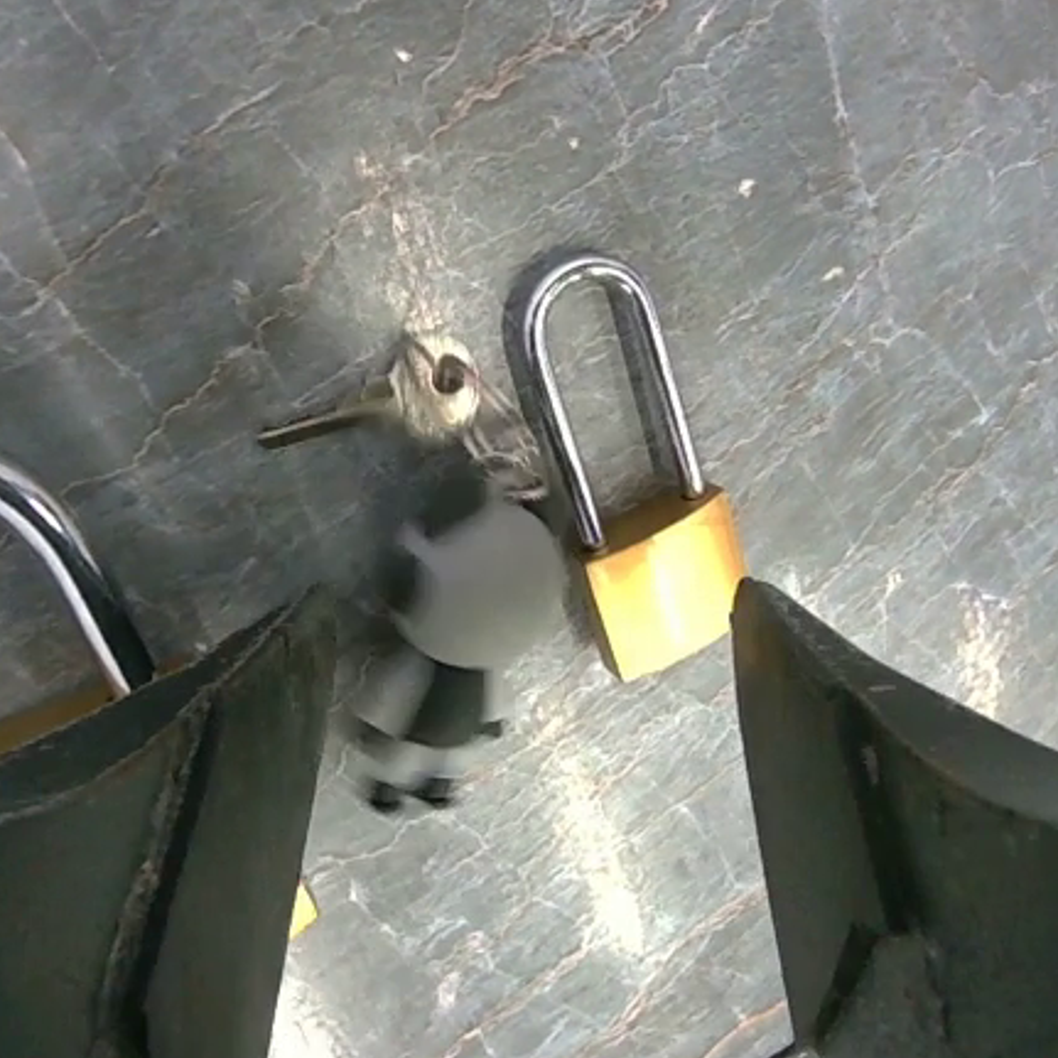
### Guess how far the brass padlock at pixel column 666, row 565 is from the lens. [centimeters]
16.6 centimeters

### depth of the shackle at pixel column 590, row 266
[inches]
6.0 inches

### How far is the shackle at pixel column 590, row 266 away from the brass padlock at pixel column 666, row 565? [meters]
0.052 meters

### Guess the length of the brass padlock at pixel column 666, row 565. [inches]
2.8 inches

